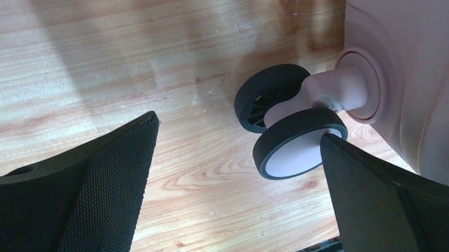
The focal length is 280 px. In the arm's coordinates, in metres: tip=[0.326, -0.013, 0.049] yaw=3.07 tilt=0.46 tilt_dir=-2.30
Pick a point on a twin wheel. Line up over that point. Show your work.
Twin wheel: pixel (291, 142)
Spot straight below the gripper: (221, 98)
Gap right in the image: about 0.023 m
Gap up in the image: about 0.002 m
Image right, in the arm's axes = (cos(yaw), sin(yaw)) = (cos(3.07), sin(3.07)) = (-0.997, 0.072)
Image up, in the arm's axes = (-sin(yaw), cos(yaw)) = (-0.072, -0.997)
Move = gap right * image right + gap up * image up = 0.023 * (-0.997, 0.072) + 0.002 * (-0.072, -0.997) = (-0.023, 0.000) m
Goal = tip + move = (0.326, -0.013) + (-0.023, 0.000) = (0.303, -0.013) m
Length of the move = sqrt((-0.023)^2 + 0.000^2) = 0.023 m
Lined up before the move (within 0.02 m)? 0.023 >= 0.02, so no
